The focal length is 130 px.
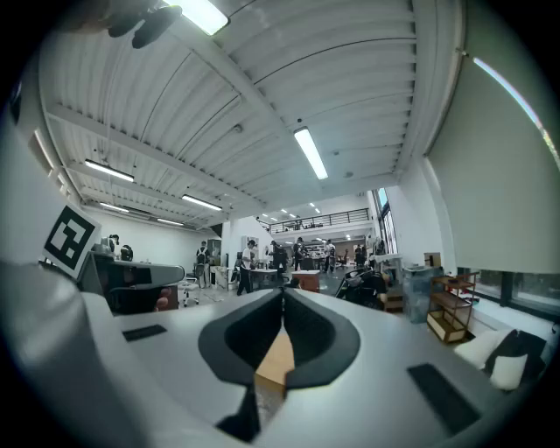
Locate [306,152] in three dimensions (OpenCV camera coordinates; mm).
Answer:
(327, -993, 1678)

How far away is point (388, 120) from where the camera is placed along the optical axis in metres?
1.295

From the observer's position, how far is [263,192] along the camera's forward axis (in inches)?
138.77

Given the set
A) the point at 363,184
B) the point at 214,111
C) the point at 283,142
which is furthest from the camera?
the point at 363,184

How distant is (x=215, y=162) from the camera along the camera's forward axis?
2.192 metres

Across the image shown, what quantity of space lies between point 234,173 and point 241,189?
0.690 m

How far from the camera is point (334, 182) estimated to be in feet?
10.052

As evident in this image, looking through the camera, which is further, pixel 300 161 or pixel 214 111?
pixel 300 161

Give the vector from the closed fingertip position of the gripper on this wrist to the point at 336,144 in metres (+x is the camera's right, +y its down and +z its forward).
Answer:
(0.892, -1.378, 1.805)

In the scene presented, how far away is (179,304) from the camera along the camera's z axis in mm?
2253

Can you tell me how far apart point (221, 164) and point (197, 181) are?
3.192 ft

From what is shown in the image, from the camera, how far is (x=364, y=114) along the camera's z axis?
1299 millimetres

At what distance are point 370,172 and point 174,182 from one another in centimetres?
466.5

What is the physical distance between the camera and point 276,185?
124.10 inches

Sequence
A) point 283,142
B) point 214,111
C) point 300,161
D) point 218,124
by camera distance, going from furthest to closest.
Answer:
point 300,161 → point 283,142 → point 218,124 → point 214,111

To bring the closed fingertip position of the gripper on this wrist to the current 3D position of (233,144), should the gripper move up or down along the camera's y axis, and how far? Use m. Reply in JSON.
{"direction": "up", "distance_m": 1.328}

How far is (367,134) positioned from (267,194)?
2.720 metres

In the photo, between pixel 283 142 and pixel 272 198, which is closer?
pixel 283 142

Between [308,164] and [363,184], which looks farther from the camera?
[363,184]

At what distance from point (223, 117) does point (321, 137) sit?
4.706 feet

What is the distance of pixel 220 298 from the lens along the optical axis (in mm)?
3066

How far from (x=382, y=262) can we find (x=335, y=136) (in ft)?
9.506

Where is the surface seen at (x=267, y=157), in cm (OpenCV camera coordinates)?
(-27.9, -120.9, 220.3)

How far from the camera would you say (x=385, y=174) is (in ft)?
8.473

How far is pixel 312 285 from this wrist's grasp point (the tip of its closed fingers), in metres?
3.074

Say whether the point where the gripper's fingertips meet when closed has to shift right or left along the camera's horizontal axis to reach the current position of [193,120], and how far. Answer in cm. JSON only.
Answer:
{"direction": "left", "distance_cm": 118.7}

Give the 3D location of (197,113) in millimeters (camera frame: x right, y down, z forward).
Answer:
(-1095, -1427, 1215)
